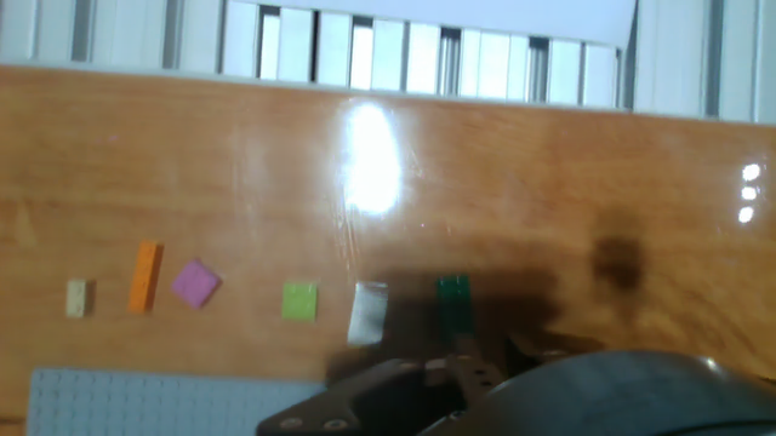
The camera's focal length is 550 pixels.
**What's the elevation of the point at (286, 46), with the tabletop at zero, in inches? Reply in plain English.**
Measured up from the tabletop, the point at (286, 46) is at 0 in.

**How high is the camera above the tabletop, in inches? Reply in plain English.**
The camera is 11 in above the tabletop.

